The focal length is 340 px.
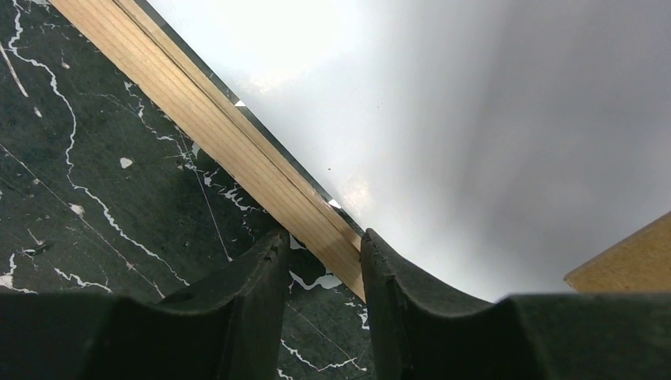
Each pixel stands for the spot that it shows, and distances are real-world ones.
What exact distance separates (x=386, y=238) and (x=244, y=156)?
0.265ft

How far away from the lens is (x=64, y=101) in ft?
0.42

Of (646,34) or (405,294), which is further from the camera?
(646,34)

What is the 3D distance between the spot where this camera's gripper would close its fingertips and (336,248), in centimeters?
1.0

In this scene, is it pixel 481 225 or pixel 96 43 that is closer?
pixel 96 43

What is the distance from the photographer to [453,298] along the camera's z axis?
2.89 inches

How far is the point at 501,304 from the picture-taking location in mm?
36

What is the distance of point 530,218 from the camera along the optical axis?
0.19m

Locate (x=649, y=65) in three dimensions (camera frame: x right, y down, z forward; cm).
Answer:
(18.0, -7.2, 19.0)

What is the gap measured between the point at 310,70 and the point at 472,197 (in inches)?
4.14

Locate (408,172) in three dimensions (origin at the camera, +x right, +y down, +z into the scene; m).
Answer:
(0.039, -0.010, 0.167)

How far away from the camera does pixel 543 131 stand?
0.596 feet

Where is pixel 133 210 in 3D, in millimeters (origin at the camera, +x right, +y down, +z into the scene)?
(-81, 7, 140)

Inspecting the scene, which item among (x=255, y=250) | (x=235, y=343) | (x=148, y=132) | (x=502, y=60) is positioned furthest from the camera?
(x=502, y=60)

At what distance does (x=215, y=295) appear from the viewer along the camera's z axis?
7.5 centimetres

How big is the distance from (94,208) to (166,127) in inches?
1.72

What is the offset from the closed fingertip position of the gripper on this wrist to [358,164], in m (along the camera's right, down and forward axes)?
(0.016, -0.031, 0.010)

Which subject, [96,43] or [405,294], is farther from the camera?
[96,43]

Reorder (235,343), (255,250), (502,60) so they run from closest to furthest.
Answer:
(235,343) < (255,250) < (502,60)

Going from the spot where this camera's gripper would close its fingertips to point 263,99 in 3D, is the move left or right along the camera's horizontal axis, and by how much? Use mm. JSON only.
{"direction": "left", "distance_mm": 25}

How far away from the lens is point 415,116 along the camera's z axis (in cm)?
16.2

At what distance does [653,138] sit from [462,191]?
130mm

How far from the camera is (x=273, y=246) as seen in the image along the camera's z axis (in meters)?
0.12

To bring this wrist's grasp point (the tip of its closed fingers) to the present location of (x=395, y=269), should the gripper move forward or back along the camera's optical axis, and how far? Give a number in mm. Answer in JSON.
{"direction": "back", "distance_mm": 54}

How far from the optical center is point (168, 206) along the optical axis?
143 millimetres

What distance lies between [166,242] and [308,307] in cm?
7.3

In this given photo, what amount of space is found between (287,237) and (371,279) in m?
0.04
